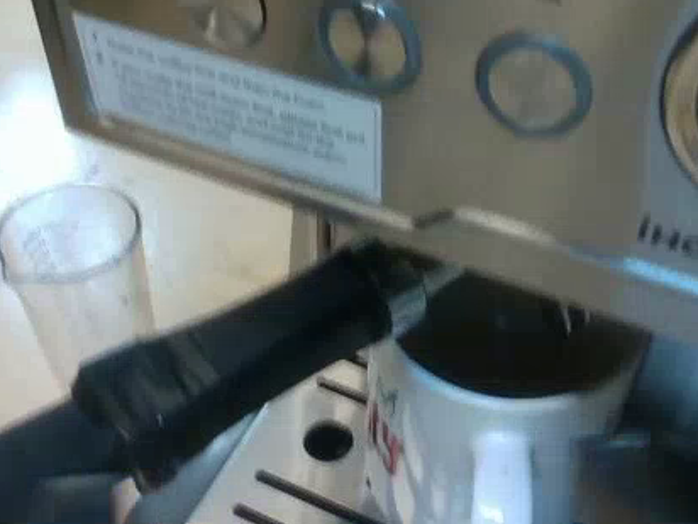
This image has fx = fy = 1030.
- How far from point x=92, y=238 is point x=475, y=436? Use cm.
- 18.5 centimetres
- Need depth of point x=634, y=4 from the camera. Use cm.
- I'd estimate 15.7 centimetres.
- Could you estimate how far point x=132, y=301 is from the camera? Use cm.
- That's 39.1 centimetres.
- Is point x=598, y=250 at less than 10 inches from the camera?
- yes
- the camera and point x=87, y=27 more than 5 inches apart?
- yes
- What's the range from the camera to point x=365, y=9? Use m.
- The depth is 0.179 metres.
